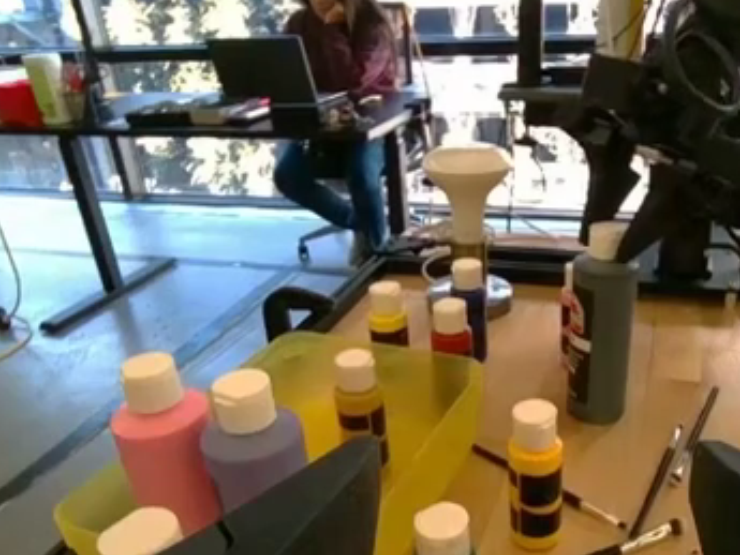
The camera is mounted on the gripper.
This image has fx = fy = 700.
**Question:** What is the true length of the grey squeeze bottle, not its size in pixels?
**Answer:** Approximately 16.4 cm.

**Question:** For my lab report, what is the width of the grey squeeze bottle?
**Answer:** Approximately 4.6 cm.

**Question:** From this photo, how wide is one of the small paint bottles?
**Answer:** Approximately 3.3 cm.

